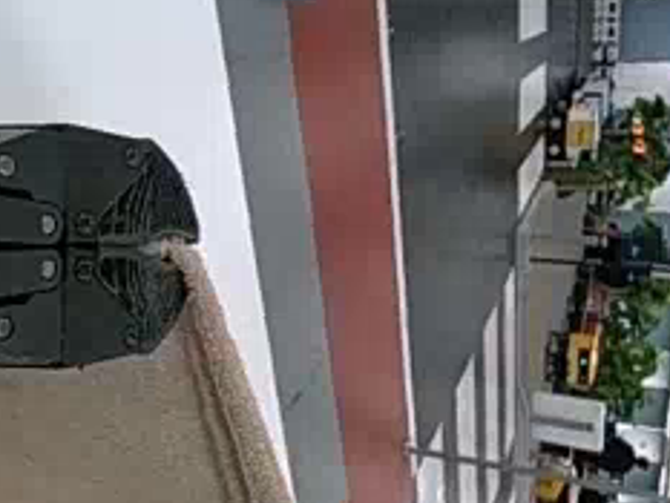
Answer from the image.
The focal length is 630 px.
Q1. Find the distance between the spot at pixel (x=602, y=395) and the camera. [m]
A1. 9.84 m

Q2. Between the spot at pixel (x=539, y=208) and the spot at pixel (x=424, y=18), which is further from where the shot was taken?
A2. the spot at pixel (x=539, y=208)

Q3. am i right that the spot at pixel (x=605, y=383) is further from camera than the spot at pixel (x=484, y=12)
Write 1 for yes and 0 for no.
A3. 1

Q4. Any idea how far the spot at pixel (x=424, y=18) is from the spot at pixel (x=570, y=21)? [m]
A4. 7.16 m

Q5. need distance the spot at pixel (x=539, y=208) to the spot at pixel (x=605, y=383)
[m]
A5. 4.06 m

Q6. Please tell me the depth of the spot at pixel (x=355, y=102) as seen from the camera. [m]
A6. 2.75 m

